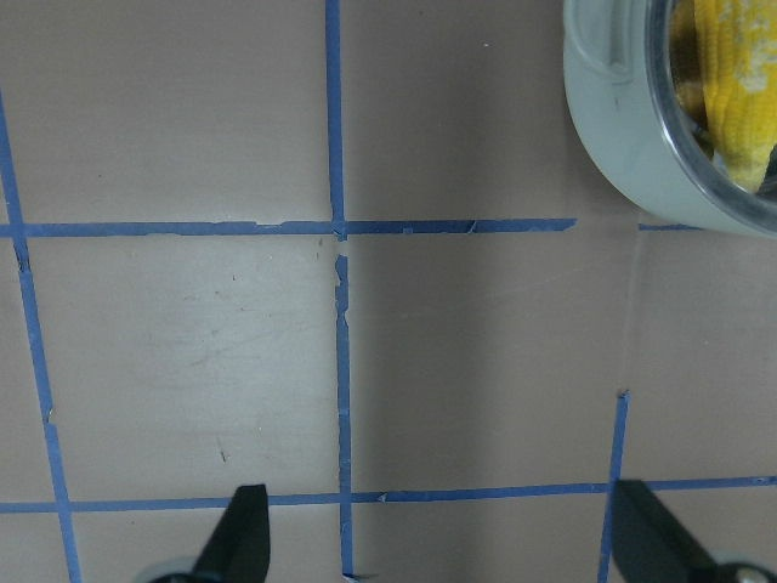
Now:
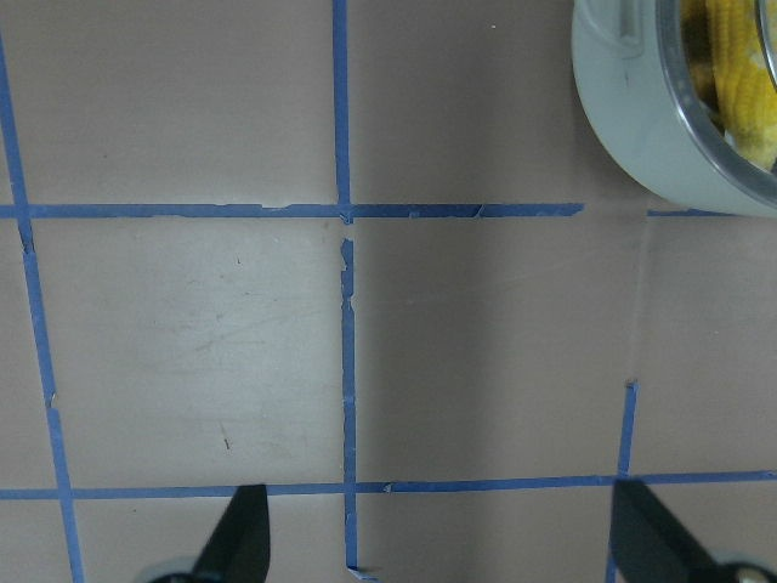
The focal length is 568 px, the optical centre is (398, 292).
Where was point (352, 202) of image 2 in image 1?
[346, 219]
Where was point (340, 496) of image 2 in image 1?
[336, 506]
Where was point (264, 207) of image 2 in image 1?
[258, 224]
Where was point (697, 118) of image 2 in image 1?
[684, 144]
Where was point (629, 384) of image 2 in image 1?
[621, 394]
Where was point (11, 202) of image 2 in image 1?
[7, 221]
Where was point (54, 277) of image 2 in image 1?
[49, 295]
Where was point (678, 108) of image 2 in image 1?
[665, 134]
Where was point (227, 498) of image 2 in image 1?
[224, 509]
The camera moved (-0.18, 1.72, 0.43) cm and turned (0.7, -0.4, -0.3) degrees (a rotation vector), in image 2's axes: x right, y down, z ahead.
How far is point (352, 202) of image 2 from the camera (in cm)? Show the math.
Match in image 1: (346, 219)
Lens distortion: small
Without the rotation = (346, 219) rotated by (-0.7, 0.4, 0.3) degrees = (350, 226)
Shift in y = 226 - 202 = 24 px
Pixels from centre = 226 - 292 = -66 px
Depth = (focal length * move down - pixels from centre * move ahead) / shift = (568 * 1.72 - (-66) * 0.43) / 24 = (976.96 - (-28.38)) / 24 = 1005.34 / 24 = 41.9 cm
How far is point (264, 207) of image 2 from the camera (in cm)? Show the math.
Match in image 1: (258, 224)
Lens distortion: small
Without the rotation = (258, 224) rotated by (-0.7, 0.4, 0.3) degrees = (263, 230)
Shift in y = 230 - 207 = 23 px
Pixels from centre = 230 - 292 = -62 px
Depth = (focal length * move down - pixels from centre * move ahead) / shift = (568 * 1.72 - (-62) * 0.43) / 23 = (976.96 - (-26.66)) / 23 = 1003.62 / 23 = 43.6 cm
